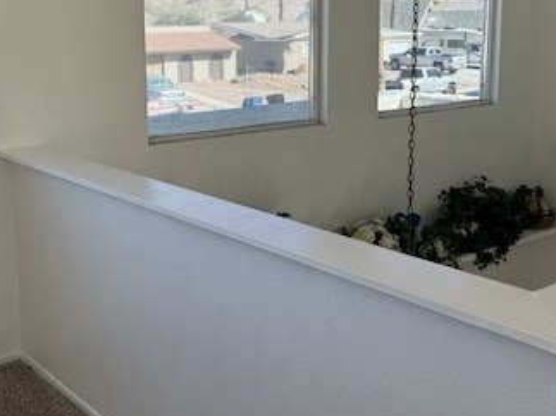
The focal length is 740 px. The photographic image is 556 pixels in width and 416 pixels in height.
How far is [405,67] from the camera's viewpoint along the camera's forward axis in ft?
14.1

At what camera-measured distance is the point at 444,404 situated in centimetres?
146

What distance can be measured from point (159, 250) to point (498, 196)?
301 cm

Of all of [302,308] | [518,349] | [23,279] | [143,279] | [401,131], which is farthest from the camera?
[401,131]

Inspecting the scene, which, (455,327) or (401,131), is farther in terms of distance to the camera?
(401,131)

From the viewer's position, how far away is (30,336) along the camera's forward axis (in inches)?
118

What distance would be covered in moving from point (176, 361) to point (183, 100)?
1543 mm

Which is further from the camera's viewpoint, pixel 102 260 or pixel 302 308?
pixel 102 260

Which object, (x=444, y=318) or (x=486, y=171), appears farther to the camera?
(x=486, y=171)

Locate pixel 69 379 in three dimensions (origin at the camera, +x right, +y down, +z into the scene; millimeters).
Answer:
(-775, 633, 2762)

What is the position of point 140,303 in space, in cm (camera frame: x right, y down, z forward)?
(-42, 29, 228)

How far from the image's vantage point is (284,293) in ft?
5.73

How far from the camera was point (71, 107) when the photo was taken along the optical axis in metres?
2.95

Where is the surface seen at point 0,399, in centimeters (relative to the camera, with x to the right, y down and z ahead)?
(-103, 71, 274)

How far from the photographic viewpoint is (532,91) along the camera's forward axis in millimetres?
5061

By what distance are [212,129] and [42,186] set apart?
1028 millimetres

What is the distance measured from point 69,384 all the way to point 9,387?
26cm

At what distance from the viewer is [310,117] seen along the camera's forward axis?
3899 millimetres

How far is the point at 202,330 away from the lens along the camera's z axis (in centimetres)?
204

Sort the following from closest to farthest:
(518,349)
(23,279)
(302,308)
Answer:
1. (518,349)
2. (302,308)
3. (23,279)

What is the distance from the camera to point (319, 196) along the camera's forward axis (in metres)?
3.95

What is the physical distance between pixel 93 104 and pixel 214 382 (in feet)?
4.76

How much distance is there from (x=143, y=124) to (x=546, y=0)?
10.0 feet
